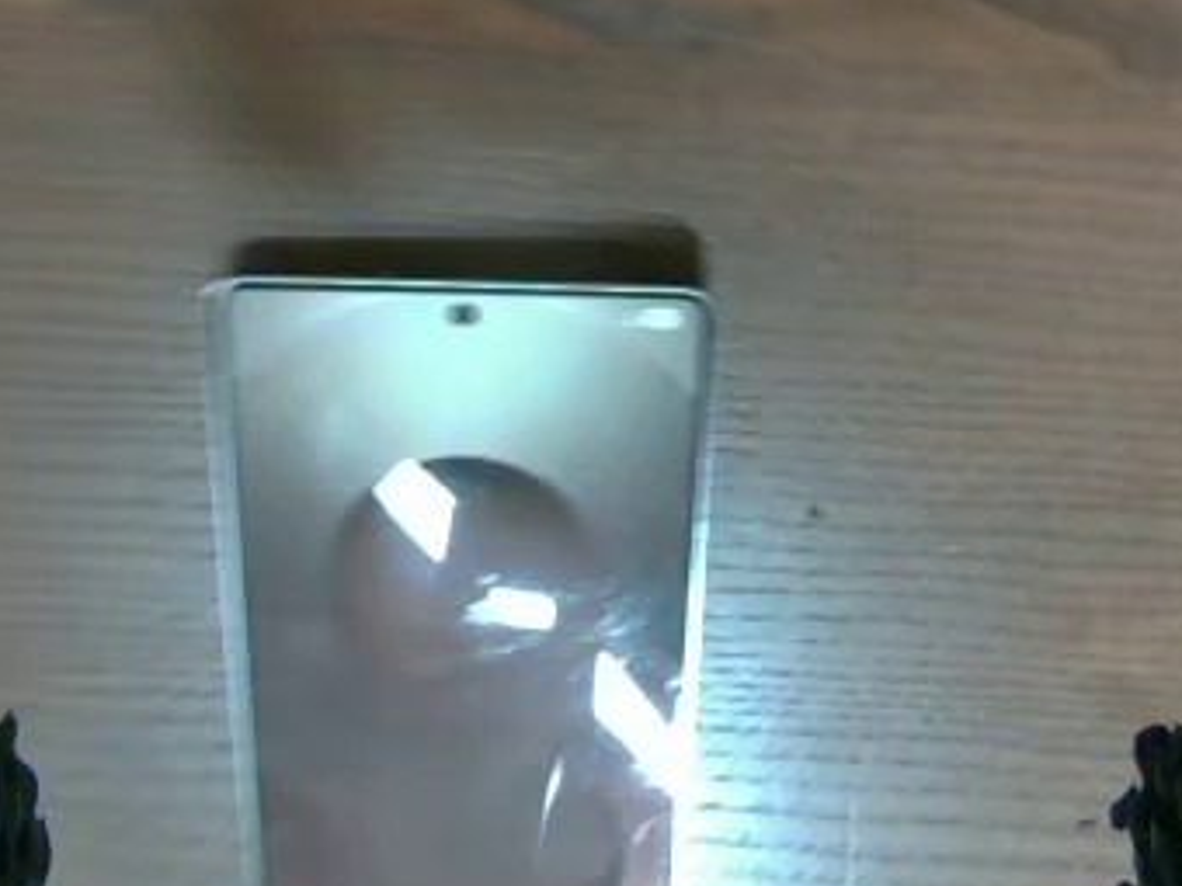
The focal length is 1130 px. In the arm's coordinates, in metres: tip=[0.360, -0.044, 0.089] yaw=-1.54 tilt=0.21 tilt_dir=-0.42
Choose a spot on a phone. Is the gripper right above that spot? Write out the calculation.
Phone: pixel (450, 418)
Where the gripper would land: (545, 444)
Error right in the image ≈ -0.015 m
Error up in the image ≈ 0.005 m
Image right, in the arm's axes = (cos(yaw), sin(yaw)) = (cos(-1.54), sin(-1.54)) = (0.031, -1.000)
Image up, in the arm's axes = (-sin(yaw), cos(yaw)) = (1.000, 0.031)
Move = error right * image right + error up * image up = -0.015 * (0.031, -1.000) + 0.005 * (1.000, 0.031) = (0.005, 0.015) m
Target = tip + move = (0.360, -0.044) + (0.005, 0.015) = (0.365, -0.029) m
Distance to move = sqrt(0.005^2 + 0.015^2) = 0.016 m
Lined up (within 0.02 m)? 0.016 < 0.02, so yes
